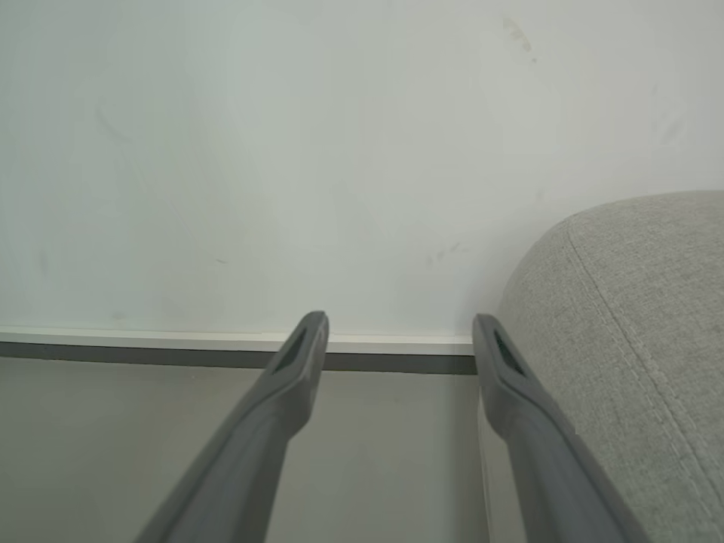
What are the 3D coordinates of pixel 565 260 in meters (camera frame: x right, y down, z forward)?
(0.124, -0.007, 0.214)

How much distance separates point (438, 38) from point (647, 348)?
305 millimetres

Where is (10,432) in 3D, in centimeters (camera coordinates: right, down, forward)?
(-49.3, 22.5, 53.0)

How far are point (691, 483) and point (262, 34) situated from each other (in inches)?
16.65

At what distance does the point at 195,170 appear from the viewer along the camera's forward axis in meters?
0.436

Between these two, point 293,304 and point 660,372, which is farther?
point 293,304

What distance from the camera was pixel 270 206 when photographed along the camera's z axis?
1.453ft

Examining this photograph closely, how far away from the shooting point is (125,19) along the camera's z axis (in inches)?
14.40

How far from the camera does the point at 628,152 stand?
341 millimetres

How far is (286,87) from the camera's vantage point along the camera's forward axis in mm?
372

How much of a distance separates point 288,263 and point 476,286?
23.9cm

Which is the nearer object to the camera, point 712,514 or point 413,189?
point 712,514

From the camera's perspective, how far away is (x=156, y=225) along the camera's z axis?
19.07 inches

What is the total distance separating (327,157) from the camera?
0.402 meters

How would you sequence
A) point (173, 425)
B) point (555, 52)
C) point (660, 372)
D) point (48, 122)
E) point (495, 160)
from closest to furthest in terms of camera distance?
point (660, 372)
point (555, 52)
point (495, 160)
point (48, 122)
point (173, 425)

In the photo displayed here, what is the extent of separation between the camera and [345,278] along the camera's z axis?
1.578 feet

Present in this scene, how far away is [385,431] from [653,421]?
394mm

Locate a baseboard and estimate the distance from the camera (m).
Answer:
[150,339], 0.583 m
